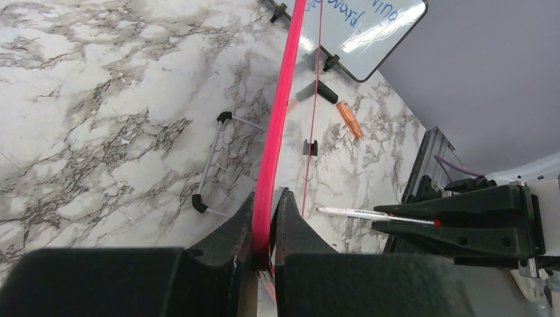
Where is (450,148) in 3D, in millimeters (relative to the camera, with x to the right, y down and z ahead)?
(485, -37, 820)

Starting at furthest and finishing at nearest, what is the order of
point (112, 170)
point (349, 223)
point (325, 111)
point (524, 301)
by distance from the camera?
1. point (524, 301)
2. point (325, 111)
3. point (349, 223)
4. point (112, 170)

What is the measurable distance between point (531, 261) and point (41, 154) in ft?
1.468

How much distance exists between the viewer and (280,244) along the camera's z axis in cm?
8.3

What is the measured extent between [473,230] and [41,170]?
0.405 meters

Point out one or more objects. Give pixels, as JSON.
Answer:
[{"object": "whiteboard", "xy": [286, 100]}, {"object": "grey wire stand", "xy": [210, 161]}]

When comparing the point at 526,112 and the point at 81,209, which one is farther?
the point at 526,112

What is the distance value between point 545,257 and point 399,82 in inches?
25.66

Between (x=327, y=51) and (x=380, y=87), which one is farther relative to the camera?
(x=380, y=87)

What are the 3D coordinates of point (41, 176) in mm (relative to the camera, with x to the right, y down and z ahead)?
(-232, 14, 272)

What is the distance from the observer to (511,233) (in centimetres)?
22.6

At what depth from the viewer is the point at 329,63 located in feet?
1.998

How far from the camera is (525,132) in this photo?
0.711m

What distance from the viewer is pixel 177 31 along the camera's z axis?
1.420ft

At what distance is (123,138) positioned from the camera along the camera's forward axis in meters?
0.329

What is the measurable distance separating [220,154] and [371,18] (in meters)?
0.440

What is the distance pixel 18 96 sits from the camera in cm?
28.7

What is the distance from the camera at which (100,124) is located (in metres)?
0.320
